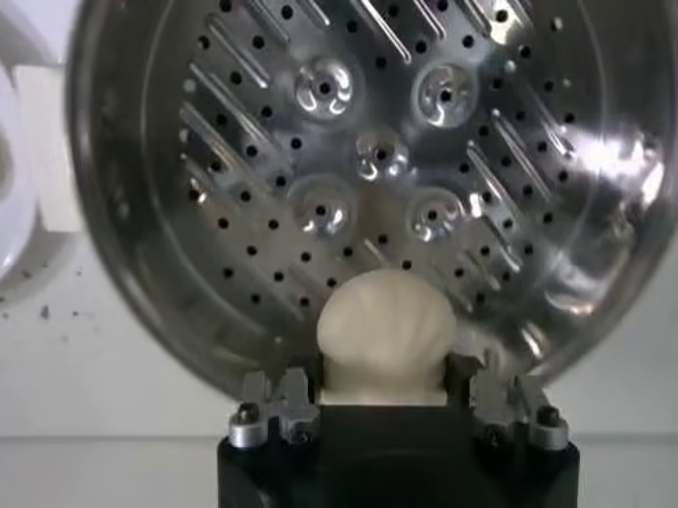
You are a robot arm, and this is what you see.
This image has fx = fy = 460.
(1) What distance is there between the surface at [559, 294] and the surface at [75, 327]? Roughly is fine.
Solution: 459mm.
(2) How far away from the viewer does the surface at [75, 327] sit? Roughly is fine.
Solution: 478mm.
(3) Check the photo: how much farther is the surface at [32, 450] than the surface at [380, 445]? Roughly is fine.
Solution: 368mm.
(4) What is the depth value of the surface at [340, 26]? Roughly is fine.
Solution: 251mm.
